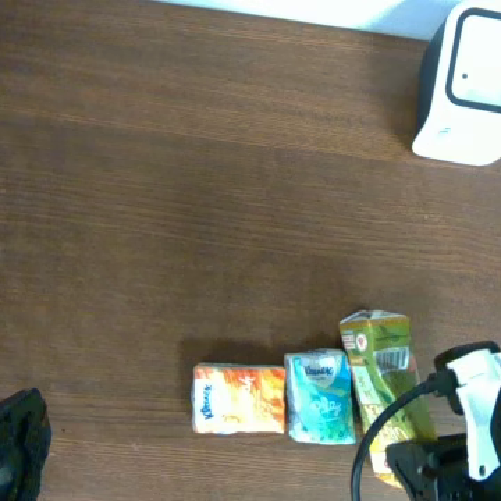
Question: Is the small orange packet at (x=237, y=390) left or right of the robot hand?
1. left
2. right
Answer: 1. left

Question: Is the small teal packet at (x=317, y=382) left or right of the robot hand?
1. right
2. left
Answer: 1. right

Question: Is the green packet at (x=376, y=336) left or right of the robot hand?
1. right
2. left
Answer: 1. right

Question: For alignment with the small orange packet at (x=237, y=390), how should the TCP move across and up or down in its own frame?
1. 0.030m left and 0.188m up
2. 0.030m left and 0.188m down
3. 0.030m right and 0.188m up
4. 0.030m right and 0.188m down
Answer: 2. 0.030m left and 0.188m down

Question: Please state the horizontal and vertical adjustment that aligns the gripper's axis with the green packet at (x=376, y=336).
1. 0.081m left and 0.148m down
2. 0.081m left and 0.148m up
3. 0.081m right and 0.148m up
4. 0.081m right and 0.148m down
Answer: 4. 0.081m right and 0.148m down

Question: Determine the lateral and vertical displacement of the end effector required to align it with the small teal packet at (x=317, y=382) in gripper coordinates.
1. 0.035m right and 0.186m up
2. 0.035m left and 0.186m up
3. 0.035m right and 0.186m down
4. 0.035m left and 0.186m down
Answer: 3. 0.035m right and 0.186m down

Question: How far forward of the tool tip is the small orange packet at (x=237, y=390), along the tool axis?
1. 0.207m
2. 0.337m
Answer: 1. 0.207m

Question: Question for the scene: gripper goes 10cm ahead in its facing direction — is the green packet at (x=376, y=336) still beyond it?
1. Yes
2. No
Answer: 1. Yes

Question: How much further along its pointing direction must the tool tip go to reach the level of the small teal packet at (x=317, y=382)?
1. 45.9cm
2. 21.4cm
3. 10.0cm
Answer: 2. 21.4cm

